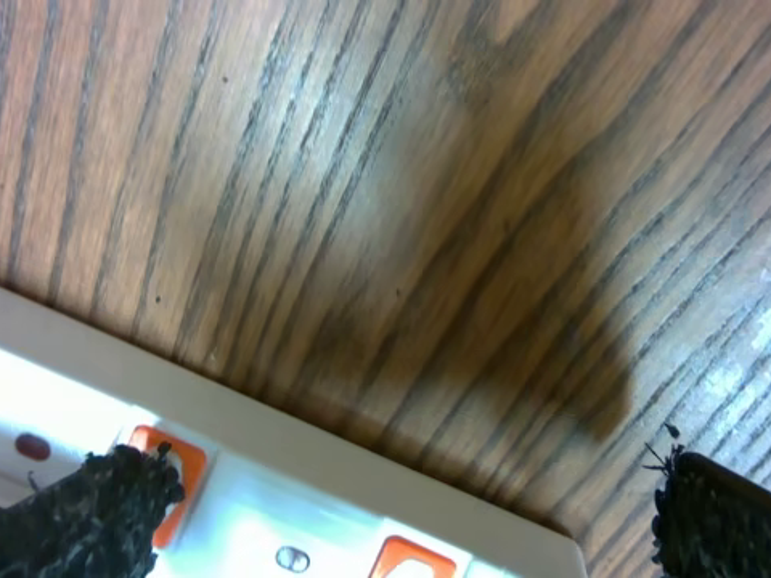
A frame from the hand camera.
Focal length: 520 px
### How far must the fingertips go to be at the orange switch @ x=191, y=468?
approx. 4.4 cm

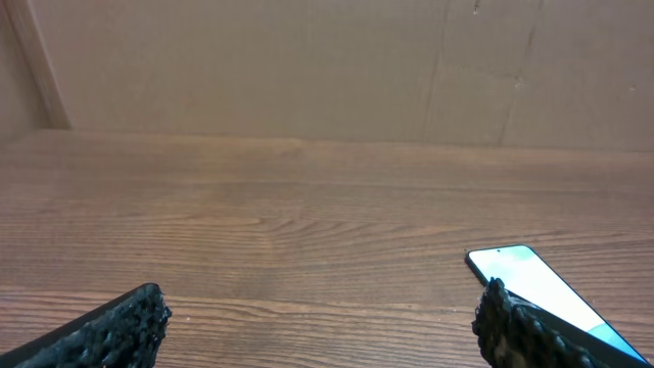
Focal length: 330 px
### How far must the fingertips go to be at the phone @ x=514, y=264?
approx. 30.7 cm

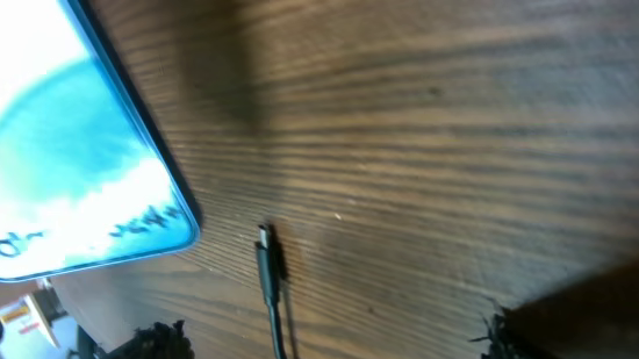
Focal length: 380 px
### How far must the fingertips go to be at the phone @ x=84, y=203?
approx. 8.1 cm

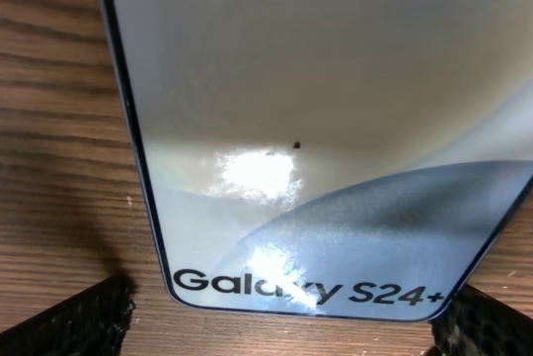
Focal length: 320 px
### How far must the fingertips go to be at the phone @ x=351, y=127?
approx. 5.9 cm

